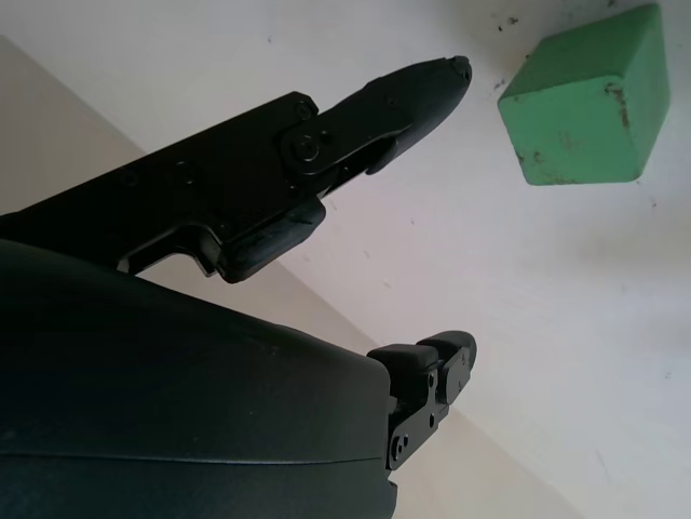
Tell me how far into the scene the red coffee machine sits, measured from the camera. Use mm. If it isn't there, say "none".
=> none
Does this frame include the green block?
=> Yes.
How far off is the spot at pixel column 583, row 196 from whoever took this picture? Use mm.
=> The depth is 243 millimeters.
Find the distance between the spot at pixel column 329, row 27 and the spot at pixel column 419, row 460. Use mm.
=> roughly 566 millimeters
